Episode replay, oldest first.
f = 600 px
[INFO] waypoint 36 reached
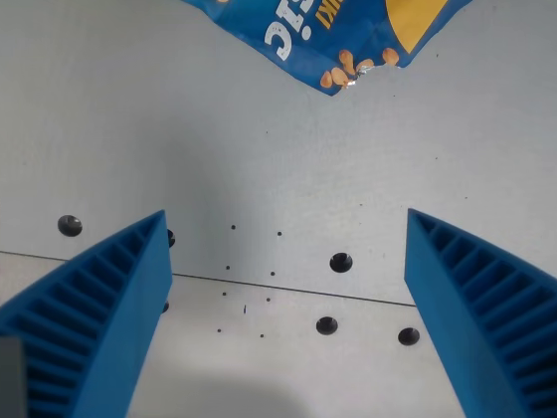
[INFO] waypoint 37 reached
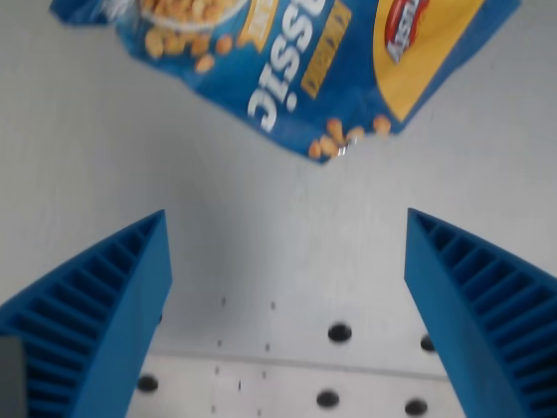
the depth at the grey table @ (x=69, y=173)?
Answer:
400 millimeters.
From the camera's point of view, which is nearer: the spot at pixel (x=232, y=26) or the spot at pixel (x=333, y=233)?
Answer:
The spot at pixel (x=232, y=26).
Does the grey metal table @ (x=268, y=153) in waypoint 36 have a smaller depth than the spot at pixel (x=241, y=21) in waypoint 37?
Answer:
No.
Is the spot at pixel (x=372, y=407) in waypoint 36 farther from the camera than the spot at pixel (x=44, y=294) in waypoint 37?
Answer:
Yes.
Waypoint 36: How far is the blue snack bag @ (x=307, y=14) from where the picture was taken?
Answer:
382 millimeters.
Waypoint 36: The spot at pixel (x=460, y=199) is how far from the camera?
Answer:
453 millimeters.
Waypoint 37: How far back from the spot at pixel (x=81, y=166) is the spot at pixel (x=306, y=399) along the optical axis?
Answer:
72 millimeters.
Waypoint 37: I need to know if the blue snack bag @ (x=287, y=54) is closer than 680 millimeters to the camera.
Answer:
Yes.
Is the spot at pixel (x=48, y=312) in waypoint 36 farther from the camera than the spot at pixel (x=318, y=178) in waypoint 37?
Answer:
No.
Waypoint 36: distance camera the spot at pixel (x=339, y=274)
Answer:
481 millimeters.
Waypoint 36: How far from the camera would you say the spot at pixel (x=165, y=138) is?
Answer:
436 millimeters.
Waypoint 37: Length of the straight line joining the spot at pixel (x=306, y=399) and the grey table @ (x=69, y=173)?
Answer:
245 millimeters.
